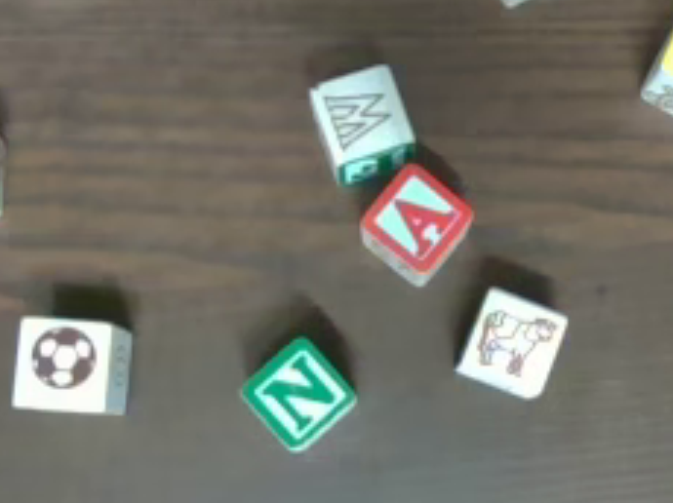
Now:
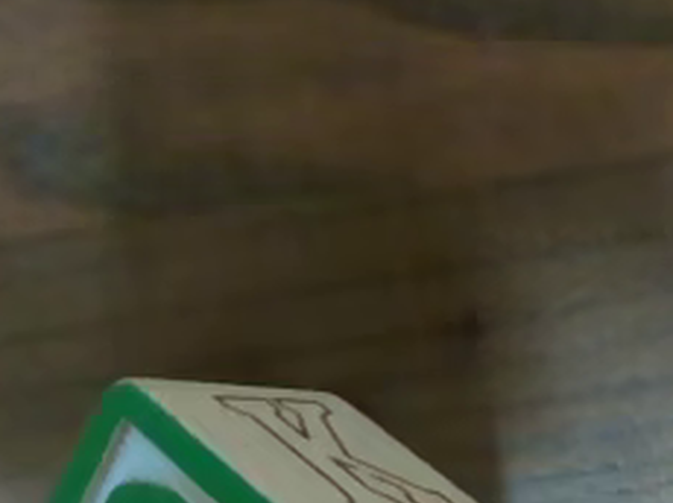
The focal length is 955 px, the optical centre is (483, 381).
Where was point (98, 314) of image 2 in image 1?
[497, 282]
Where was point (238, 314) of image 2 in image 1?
[536, 283]
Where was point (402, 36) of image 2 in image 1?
[583, 211]
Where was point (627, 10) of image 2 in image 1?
[643, 206]
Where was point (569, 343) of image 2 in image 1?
[630, 296]
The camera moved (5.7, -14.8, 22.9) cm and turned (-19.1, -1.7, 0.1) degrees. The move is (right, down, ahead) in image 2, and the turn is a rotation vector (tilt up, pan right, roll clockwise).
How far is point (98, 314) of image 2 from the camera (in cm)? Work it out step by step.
Same point in image 1: (497, 282)
Lens distortion: small
With the camera's turn undone = (497, 282) rotated by (19.1, 1.7, -0.1) degrees = (528, -65)
Shift in x = 528 - 98 = 430 px
Pixels from centre = 528 - 483 = 45 px
Depth = (focal length * move right - pixels from centre * move ahead) / shift = (955 * 5.7 - 45 * 22.9) / 430 = (5443.5 - 1030.5) / 430 = 4413 / 430 = 10.3 cm
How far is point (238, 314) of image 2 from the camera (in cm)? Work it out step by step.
Same point in image 1: (536, 283)
Lens distortion: small
With the camera's turn undone = (536, 283) rotated by (19.1, 1.7, -0.1) degrees = (571, -64)
Shift in y = -64 - 314 = -378 px
Pixels from centre = -64 - 381 = -445 px
Depth = (focal length * move down - pixels from centre * move ahead) / shift = (955 * (-14.8) - (-445) * 22.9) / (-378) = (-14134 - (-10190.5)) / (-378) = -3943.5 / (-378) = 10.4 cm
